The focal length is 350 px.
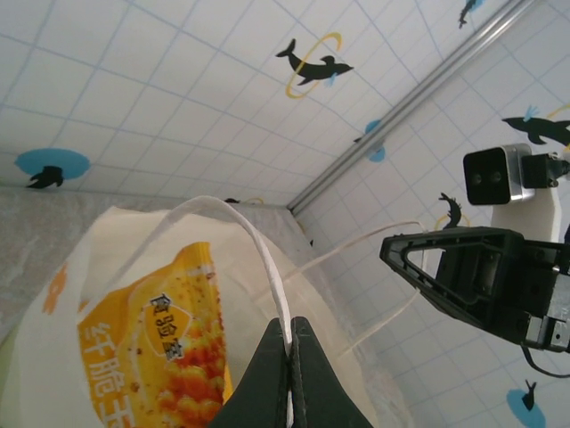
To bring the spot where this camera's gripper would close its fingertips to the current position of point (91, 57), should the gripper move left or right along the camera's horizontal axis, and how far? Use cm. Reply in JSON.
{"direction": "left", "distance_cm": 21.6}

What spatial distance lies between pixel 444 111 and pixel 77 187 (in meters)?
0.766

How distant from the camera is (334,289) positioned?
85.3cm

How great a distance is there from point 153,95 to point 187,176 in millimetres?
204

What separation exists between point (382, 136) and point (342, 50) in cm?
32.8

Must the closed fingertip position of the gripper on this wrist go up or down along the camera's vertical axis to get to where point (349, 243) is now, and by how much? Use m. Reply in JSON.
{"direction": "down", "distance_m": 0.041}

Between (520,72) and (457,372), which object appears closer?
(520,72)

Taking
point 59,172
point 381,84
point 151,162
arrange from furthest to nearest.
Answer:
point 381,84
point 151,162
point 59,172

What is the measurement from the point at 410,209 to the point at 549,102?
1.123 ft

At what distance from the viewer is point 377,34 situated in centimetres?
59.3

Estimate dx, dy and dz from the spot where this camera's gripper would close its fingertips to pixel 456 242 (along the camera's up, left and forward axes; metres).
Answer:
(0.015, -0.111, 0.130)

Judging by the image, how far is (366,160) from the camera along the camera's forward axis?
904mm

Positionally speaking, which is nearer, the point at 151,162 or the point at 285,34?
the point at 285,34

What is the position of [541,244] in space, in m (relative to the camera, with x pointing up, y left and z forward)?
(-0.019, -0.166, 0.222)

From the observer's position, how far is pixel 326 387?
2.37 inches

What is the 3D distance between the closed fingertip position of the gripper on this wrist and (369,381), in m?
0.716

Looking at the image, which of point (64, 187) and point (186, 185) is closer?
point (64, 187)

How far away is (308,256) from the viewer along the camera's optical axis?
867mm

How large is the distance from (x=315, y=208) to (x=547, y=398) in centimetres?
64.9

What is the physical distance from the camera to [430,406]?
0.796 meters

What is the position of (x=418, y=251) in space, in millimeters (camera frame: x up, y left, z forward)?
(-24, -90, 235)

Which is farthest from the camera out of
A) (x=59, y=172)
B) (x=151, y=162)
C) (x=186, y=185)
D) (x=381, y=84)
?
(x=381, y=84)

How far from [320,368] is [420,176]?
835 mm

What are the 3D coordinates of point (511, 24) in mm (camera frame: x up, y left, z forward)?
(399, -476, 722)

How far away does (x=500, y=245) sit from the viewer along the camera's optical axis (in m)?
0.223

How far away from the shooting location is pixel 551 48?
2.254 feet

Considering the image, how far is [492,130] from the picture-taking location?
746mm
